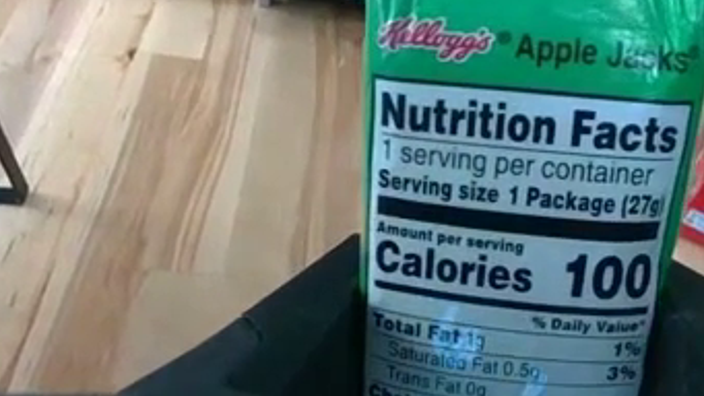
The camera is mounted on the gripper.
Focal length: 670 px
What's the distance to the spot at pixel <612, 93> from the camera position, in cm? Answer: Around 7.0 cm.
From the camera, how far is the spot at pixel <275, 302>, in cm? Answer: Around 8.1 cm.
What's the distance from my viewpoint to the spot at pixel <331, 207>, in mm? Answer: Around 420 mm.
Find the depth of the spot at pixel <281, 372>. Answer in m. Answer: Around 0.065 m.
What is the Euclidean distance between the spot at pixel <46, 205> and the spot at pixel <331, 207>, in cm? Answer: Around 16.1 cm.
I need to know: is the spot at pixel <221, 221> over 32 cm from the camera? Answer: Yes.
